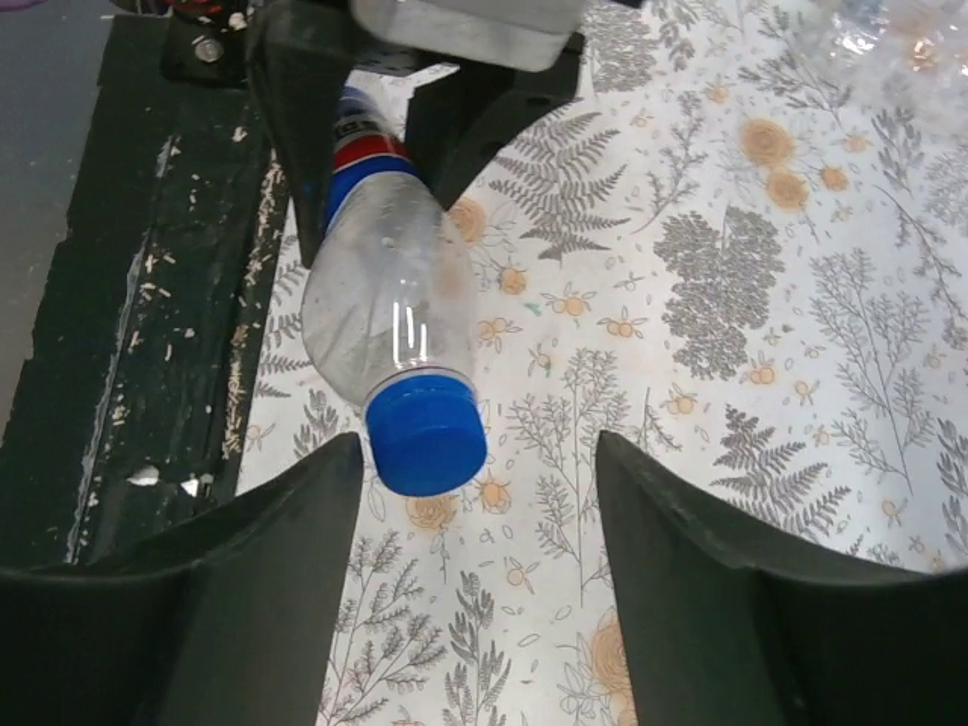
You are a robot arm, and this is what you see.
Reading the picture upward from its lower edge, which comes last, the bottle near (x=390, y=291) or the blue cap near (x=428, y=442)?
the bottle
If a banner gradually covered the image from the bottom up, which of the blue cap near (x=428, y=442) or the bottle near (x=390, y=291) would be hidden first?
the blue cap
